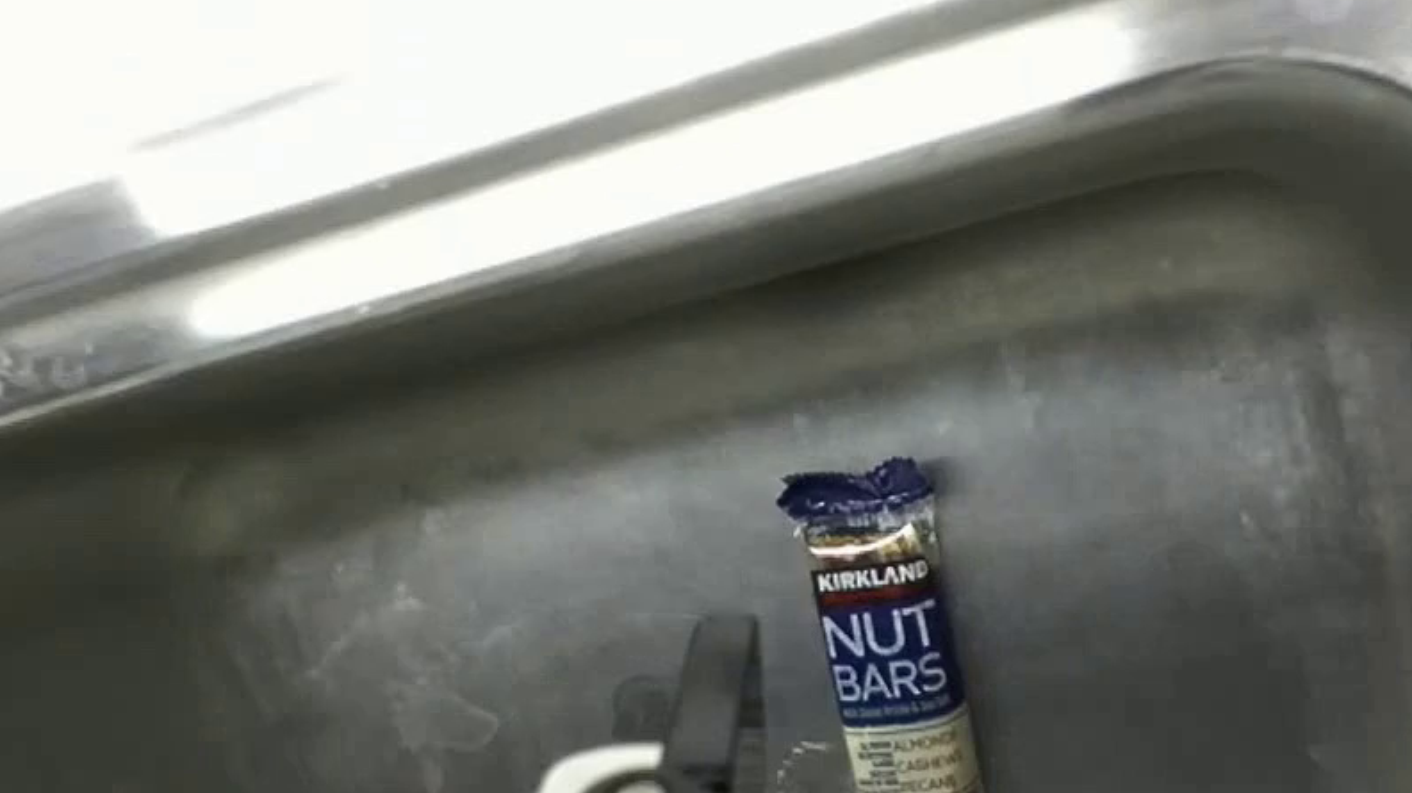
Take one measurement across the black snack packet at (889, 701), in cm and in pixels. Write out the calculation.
Real span: about 3.6 cm
Endpoints: (836, 711), (966, 688)
Apparent span = sqrt((966 - 836)^2 + (711 - 688)^2) = 132 px
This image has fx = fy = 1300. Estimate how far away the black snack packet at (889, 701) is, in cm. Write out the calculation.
Depth = focal length * real span / apparent span = 1300 * 3.6 / 132 = 35.5 cm
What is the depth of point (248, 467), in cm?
37.9
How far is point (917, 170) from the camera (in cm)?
21.9
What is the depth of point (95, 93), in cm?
24.1
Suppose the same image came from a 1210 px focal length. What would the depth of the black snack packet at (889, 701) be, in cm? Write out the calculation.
Depth = focal length * real span / apparent span = 1210 * 3.6 / 132 = 33.0 cm
